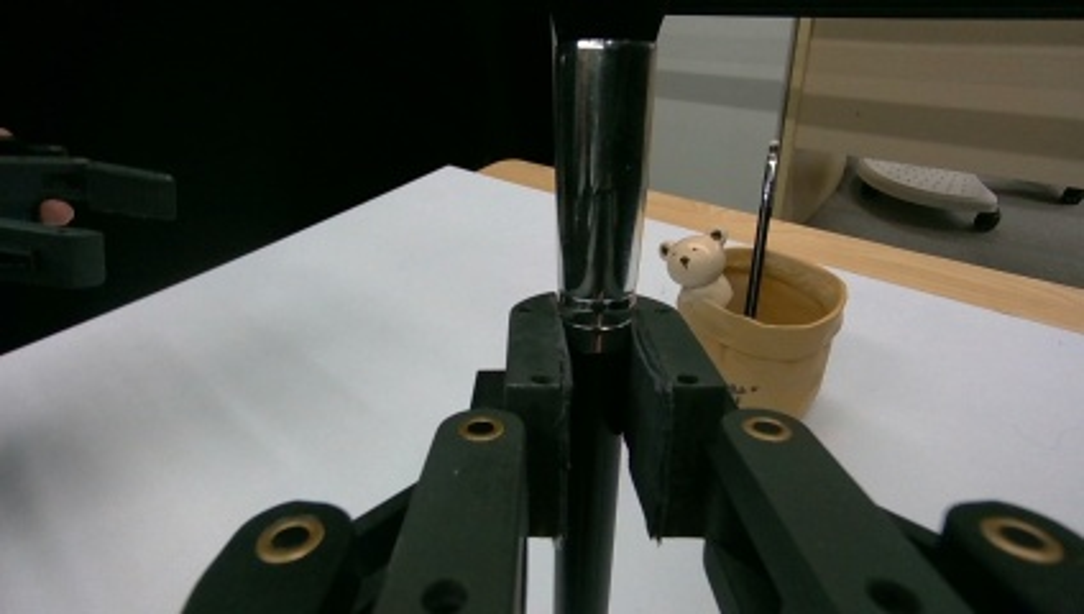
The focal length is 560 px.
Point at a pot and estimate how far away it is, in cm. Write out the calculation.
Position in the image: (778, 333)
Edge pixels: (677, 299), (829, 352)
Size in the image = sqrt((829 - 677)^2 + (352 - 299)^2) = 161 px
Actual size ≈ 7.4 cm
Depth = focal length * actual size / size in the image = 560 * 7.4 / 161 = 25.7 cm
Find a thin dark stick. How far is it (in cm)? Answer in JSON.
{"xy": [763, 231], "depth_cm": 29.3}
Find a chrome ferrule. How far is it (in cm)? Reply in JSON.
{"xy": [602, 180], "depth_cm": 8.3}
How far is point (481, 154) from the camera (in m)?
1.553
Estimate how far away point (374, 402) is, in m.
0.339
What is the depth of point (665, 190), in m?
1.658
